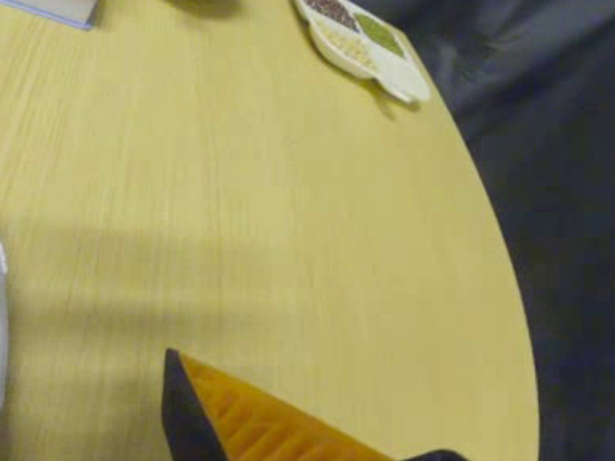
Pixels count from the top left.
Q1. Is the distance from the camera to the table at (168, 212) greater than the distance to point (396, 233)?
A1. nope

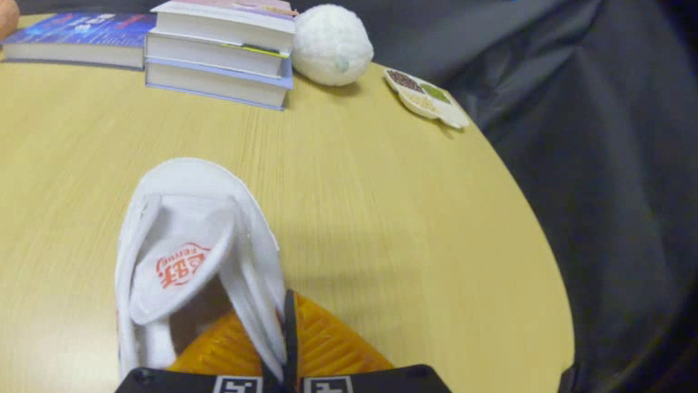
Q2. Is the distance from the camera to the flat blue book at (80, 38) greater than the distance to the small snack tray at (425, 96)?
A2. nope

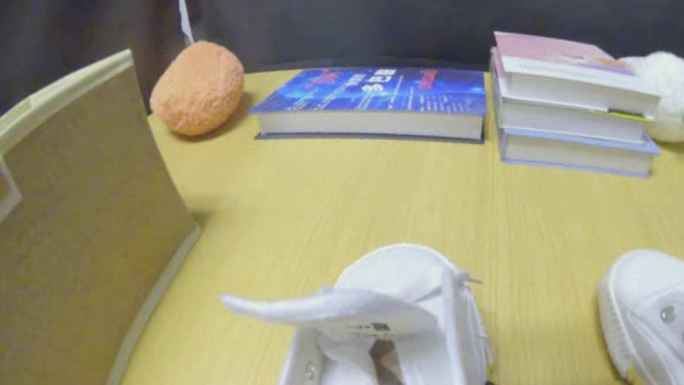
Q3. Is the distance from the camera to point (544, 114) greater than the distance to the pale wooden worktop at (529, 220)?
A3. yep

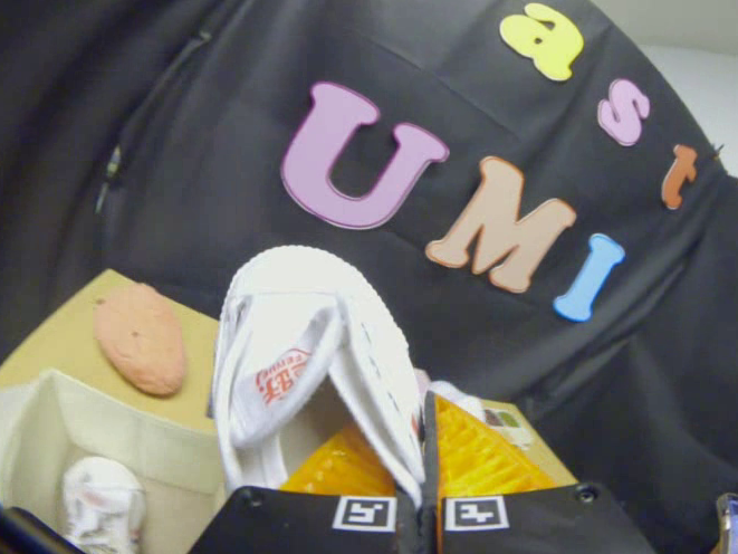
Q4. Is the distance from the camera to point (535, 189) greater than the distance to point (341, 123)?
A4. yep

